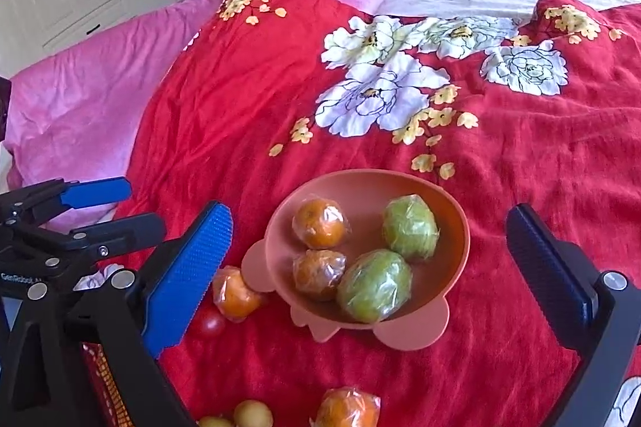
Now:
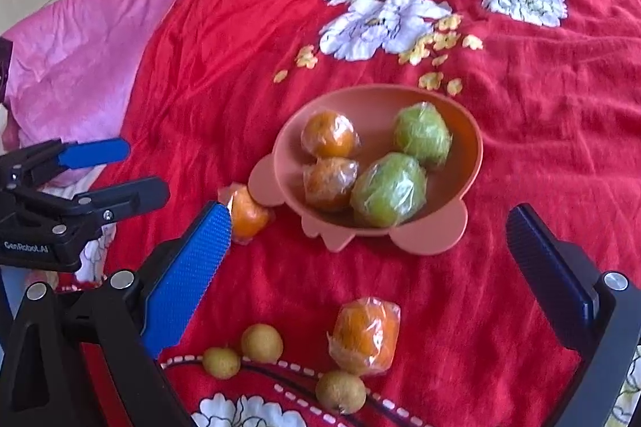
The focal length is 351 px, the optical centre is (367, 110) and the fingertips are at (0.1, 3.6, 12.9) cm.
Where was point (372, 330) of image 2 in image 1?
[350, 420]
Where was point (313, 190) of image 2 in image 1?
[302, 282]
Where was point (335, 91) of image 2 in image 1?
[327, 173]
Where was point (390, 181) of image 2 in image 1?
[373, 282]
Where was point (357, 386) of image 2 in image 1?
out of view
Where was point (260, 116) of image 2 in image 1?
[254, 194]
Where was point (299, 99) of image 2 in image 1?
[293, 179]
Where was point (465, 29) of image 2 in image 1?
[461, 104]
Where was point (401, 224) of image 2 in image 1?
[384, 320]
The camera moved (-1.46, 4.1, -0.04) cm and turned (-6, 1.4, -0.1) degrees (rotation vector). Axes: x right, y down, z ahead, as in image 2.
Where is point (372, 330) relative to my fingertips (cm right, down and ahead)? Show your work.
Same point in image 1: (350, 420)
Lens distortion: too large to triangulate
Depth by eye ≈ 14.5 cm
Right of the camera ≈ 0.2 cm
Down from the camera ≈ 10.6 cm
From the fingertips = (right, down, depth) - fingertips = (0.2, 10.6, 14.5) - (0.1, 3.6, 12.9) = (0.1, 7.0, 1.6) cm
Would the fingertips close on that exact spot? no
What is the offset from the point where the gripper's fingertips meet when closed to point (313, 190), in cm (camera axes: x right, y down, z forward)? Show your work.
Same point in image 1: (302, 282)
Lens distortion: too large to triangulate
Depth by eye ≈ 22.9 cm
Right of the camera ≈ -3.6 cm
Down from the camera ≈ 5.4 cm
From the fingertips = (right, down, depth) - fingertips = (-3.6, 5.4, 22.9) - (0.1, 3.6, 12.9) = (-3.7, 1.8, 10.0) cm
Would the fingertips close on that exact spot? no
